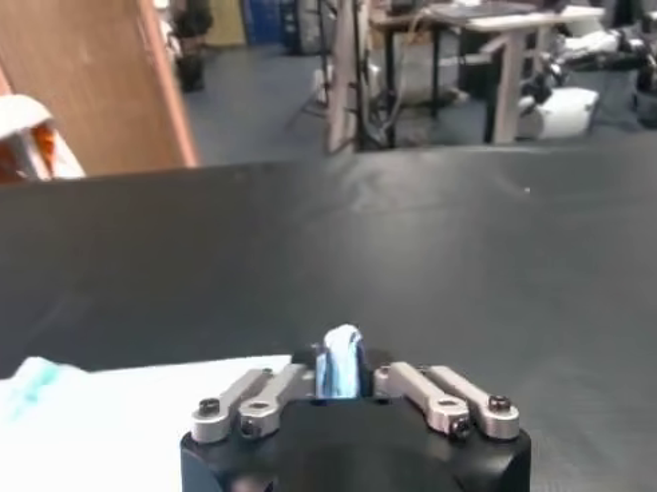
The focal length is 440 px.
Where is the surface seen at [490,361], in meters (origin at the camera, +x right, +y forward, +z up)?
(0.086, 0.234, -0.061)

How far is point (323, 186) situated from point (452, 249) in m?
0.16

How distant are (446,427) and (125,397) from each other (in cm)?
17.0

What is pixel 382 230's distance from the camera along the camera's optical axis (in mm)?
353

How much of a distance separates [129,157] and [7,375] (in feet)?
5.72

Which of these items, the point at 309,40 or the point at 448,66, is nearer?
the point at 448,66

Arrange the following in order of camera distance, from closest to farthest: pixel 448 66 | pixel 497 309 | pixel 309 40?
pixel 497 309 < pixel 448 66 < pixel 309 40

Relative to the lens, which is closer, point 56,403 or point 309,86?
point 56,403

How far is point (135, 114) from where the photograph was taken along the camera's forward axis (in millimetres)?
1770

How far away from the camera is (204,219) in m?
0.40

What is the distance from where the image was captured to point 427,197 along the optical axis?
394 mm

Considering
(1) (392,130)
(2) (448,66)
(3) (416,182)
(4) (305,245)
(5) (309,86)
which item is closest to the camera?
(4) (305,245)

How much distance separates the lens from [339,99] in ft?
7.91

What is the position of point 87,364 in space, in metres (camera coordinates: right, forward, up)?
(-0.145, 0.258, -0.071)

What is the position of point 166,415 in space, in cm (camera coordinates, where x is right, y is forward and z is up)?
(-9.0, 24.0, -9.4)

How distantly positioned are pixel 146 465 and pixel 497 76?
2.19 m

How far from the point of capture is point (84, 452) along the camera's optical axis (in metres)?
0.20

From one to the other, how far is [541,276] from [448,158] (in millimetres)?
203

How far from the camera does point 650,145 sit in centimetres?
44.1

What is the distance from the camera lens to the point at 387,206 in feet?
1.27

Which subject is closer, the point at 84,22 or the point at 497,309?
the point at 497,309

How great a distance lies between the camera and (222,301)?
29.7cm

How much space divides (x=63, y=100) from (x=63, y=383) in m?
1.75
